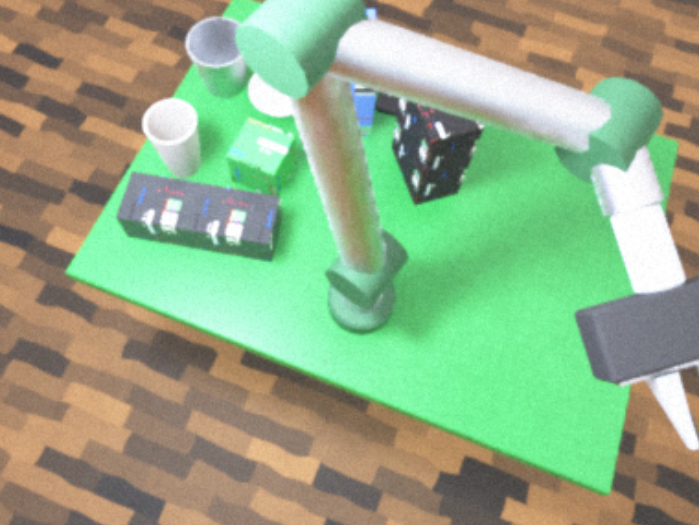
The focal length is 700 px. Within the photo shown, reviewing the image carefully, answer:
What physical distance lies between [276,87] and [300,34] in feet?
0.193

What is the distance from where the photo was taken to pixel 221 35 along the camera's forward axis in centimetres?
99.5

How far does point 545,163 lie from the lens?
1015 millimetres

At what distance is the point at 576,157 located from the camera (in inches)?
23.96

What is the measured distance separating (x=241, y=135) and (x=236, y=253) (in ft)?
0.518

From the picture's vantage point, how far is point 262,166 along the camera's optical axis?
91.1cm

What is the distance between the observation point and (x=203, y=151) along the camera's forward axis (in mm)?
1000

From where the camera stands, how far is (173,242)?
3.070ft

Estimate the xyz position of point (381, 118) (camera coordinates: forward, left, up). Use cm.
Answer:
(103.1, -4.8, 21.6)

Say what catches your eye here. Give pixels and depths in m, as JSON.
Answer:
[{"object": "box", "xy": [433, 150], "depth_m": 0.837}, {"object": "cup", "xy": [171, 128], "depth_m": 0.944}]

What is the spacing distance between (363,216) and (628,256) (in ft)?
0.781

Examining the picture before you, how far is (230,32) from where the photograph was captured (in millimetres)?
986

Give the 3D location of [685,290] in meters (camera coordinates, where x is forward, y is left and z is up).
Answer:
(0.584, -0.276, -0.021)

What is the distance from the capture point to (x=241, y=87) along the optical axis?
1.027 metres

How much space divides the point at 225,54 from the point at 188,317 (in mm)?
401
